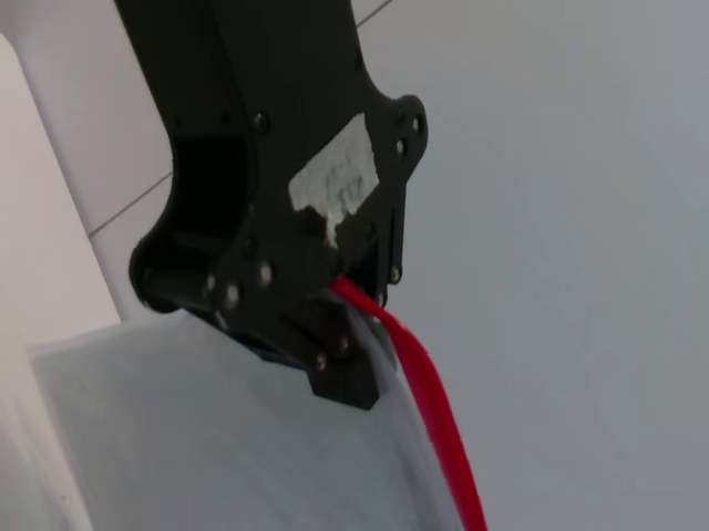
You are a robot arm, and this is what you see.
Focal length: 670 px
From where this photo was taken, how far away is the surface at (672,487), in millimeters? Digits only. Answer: 343
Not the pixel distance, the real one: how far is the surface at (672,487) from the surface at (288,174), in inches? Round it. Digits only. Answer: 11
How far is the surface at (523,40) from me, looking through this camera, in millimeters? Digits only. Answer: 441
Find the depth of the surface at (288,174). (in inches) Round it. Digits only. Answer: 6
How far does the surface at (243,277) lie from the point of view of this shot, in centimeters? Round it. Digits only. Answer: 15
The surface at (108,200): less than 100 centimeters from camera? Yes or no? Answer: yes
